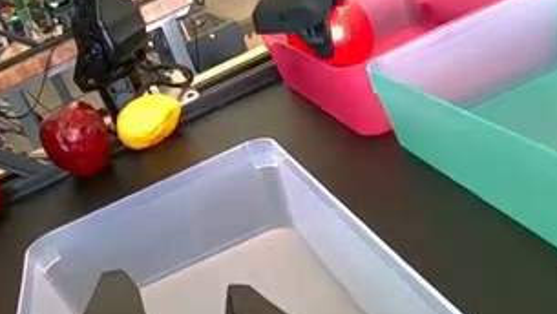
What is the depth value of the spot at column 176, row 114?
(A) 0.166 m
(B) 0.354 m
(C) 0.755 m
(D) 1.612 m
C
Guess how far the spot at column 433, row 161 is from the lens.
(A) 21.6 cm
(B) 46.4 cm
B
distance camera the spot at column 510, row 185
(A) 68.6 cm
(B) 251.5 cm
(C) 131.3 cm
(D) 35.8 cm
D
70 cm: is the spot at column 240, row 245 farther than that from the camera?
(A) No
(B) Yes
A
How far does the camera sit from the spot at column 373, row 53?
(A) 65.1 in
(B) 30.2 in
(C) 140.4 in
B
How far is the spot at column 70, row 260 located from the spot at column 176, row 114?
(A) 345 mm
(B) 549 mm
A
